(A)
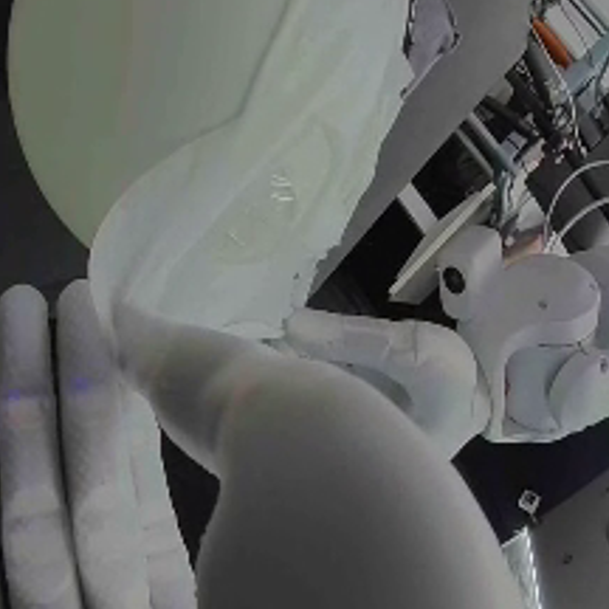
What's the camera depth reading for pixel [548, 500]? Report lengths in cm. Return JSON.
{"estimate_cm": 194.8}

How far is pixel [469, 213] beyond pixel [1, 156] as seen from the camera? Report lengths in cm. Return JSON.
{"estimate_cm": 118.2}

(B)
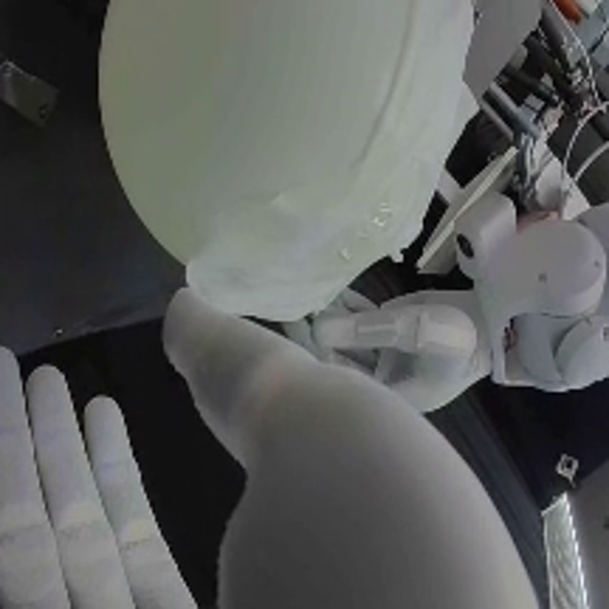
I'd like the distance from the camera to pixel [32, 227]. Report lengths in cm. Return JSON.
{"estimate_cm": 19.9}

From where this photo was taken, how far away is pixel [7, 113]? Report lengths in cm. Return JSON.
{"estimate_cm": 15.6}

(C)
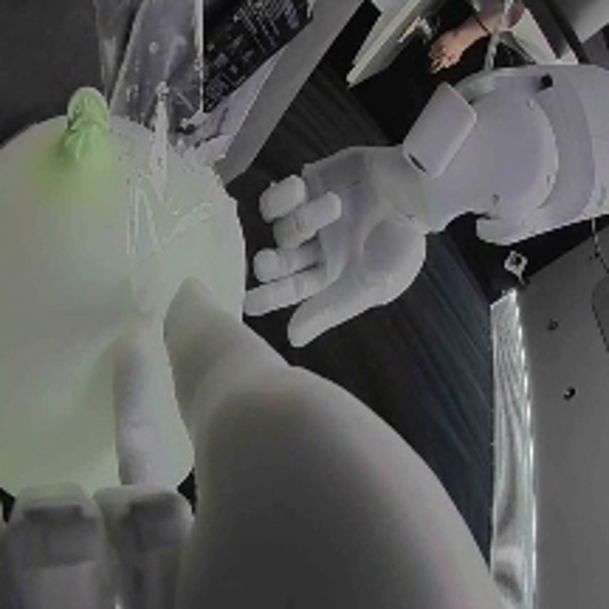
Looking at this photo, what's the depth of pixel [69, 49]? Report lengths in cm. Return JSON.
{"estimate_cm": 15.5}

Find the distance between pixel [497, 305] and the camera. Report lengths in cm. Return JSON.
{"estimate_cm": 225.9}

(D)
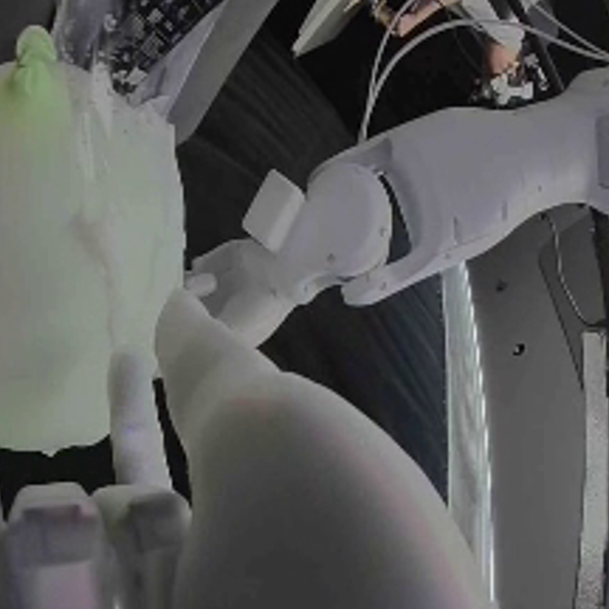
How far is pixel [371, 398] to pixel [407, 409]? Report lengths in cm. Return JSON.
{"estimate_cm": 22.6}

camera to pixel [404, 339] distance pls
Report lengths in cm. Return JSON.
{"estimate_cm": 163.9}

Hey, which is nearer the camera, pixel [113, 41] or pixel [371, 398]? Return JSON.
{"estimate": "pixel [113, 41]"}

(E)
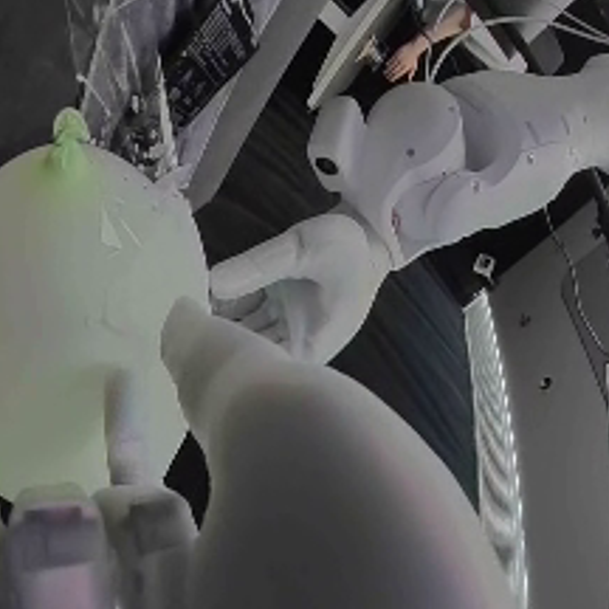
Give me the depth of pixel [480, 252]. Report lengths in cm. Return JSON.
{"estimate_cm": 231.3}

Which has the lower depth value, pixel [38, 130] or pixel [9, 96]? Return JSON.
{"estimate": "pixel [9, 96]"}

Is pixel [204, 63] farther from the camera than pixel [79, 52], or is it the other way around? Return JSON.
{"estimate": "pixel [204, 63]"}

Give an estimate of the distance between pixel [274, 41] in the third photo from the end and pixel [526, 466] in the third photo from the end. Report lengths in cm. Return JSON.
{"estimate_cm": 158.1}

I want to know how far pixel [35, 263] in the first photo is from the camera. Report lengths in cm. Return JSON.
{"estimate_cm": 23.5}

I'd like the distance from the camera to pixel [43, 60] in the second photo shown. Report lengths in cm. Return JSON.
{"estimate_cm": 15.9}

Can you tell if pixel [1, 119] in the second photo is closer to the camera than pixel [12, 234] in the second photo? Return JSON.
{"estimate": true}

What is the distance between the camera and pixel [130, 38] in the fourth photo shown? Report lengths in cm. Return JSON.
{"estimate_cm": 26.9}

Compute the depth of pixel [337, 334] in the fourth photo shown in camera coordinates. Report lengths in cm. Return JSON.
{"estimate_cm": 130.9}

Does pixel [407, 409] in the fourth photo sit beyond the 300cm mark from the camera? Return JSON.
{"estimate": false}

